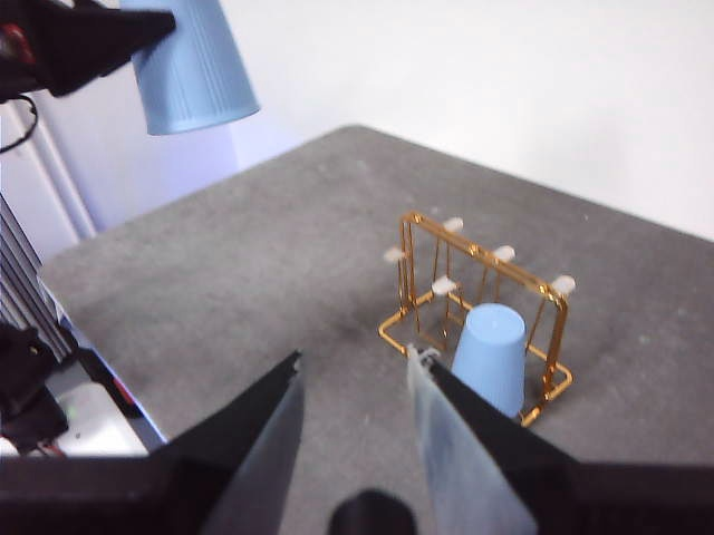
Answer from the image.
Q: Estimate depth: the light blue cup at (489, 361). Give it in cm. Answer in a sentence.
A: In this image, the depth of the light blue cup at (489, 361) is roughly 48.0 centimetres.
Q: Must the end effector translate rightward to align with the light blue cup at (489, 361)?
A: yes
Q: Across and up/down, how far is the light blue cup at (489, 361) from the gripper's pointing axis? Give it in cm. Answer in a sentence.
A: It's 11.7 centimetres to the right and 18.7 centimetres down in the gripper's frame.
